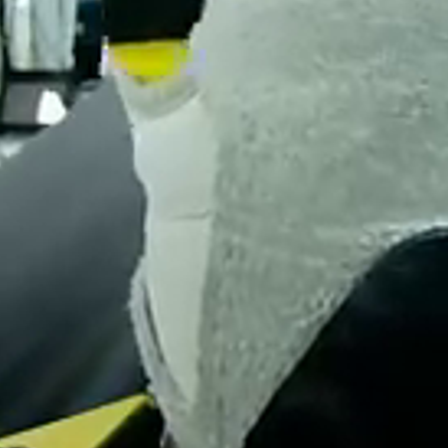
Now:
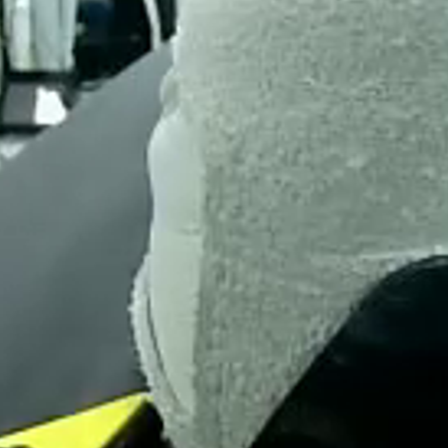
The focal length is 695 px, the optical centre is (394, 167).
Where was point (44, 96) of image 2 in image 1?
[44, 95]
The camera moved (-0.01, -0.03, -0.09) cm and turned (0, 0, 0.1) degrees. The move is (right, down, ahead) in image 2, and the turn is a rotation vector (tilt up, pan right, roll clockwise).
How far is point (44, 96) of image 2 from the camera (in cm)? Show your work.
In image 1: (44, 95)
Lens distortion: too large to triangulate
Depth by eye ≈ 178.0 cm
